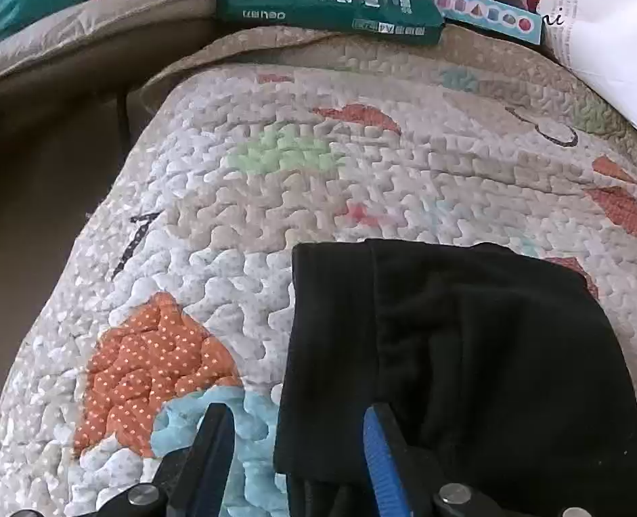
Input: camera to the quilted bedspread at pixel (302, 175) distance pls
1: 32.1 centimetres
2: 14.9 centimetres
3: 3.2 centimetres
4: 6.9 centimetres
Output: 1
Input: What distance is the spot at pixel (97, 111) from the camera at?
1: 113.5 centimetres
2: 31.9 centimetres
3: 60.2 centimetres
4: 214.2 centimetres
Output: 1
Input: Checking: how far is the spot at pixel (276, 131) from the quilted bedspread at pixel (302, 175)?
1: 7.8 centimetres
2: 4.8 centimetres
3: 12.6 centimetres
4: 20.5 centimetres
Output: 1
Input: Find the distance between the spot at pixel (355, 451) and the spot at pixel (407, 66).
1: 56.2 centimetres
2: 26.6 centimetres
Output: 1
Input: Which is at less depth: the spot at pixel (407, 66) or the spot at pixel (71, 509)?
1: the spot at pixel (71, 509)
2: the spot at pixel (407, 66)
Output: 1
Input: Checking: how far is the spot at pixel (32, 99) from the spot at pixel (71, 509)?
1: 96.7 centimetres
2: 35.6 centimetres
3: 21.6 centimetres
4: 58.7 centimetres
Output: 4
Input: Kindly provide the distance between the spot at pixel (556, 77) and the spot at pixel (97, 111).
1: 123.9 centimetres
2: 235.5 centimetres
Output: 1
